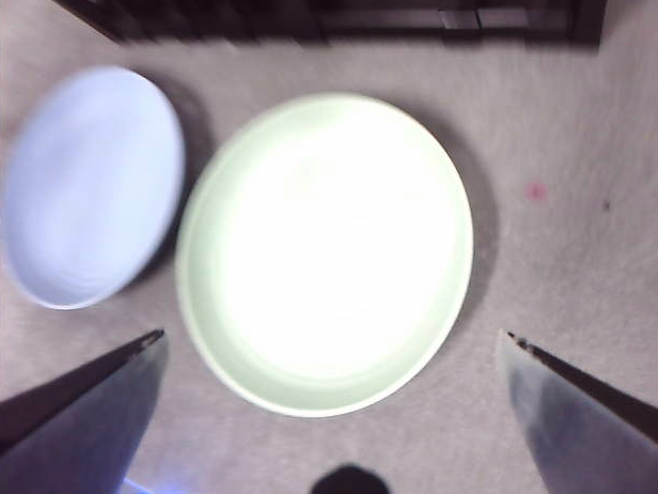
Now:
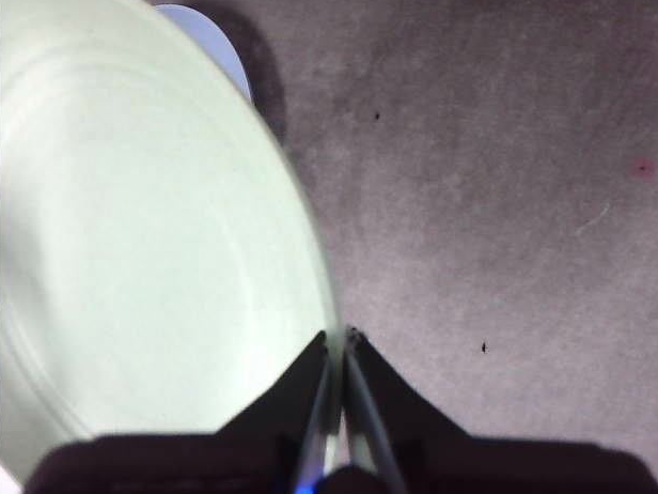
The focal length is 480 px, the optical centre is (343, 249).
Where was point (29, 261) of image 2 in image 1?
out of view
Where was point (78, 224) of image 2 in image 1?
out of view
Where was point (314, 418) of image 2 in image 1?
on the gripper
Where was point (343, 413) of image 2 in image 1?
on the gripper
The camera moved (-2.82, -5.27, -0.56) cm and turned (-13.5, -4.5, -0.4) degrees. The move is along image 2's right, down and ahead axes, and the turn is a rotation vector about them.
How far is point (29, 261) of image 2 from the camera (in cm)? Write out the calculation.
In image 1: out of view, so can't triangulate
Depth by eye ≈ 18.9 cm
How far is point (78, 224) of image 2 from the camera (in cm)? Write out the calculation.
In image 1: out of view, so can't triangulate
Depth by eye ≈ 17.6 cm
